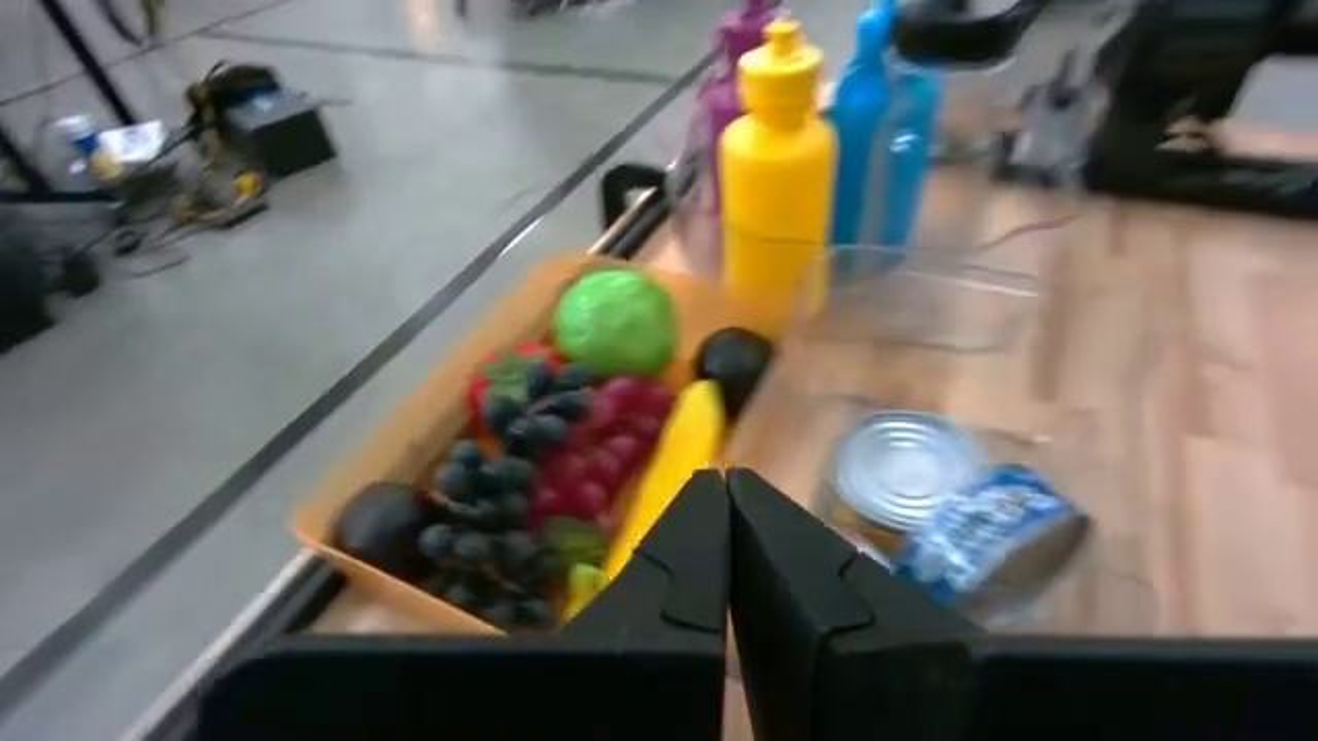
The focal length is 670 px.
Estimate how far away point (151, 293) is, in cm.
224.5
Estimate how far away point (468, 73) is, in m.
3.549
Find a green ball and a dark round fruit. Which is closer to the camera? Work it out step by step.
Green ball: pixel (614, 318), depth ~ 40.8 cm
Dark round fruit: pixel (464, 453), depth ~ 32.5 cm
Comparison: 32.5 < 40.8
Closer to the camera: dark round fruit
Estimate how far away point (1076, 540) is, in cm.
28.7
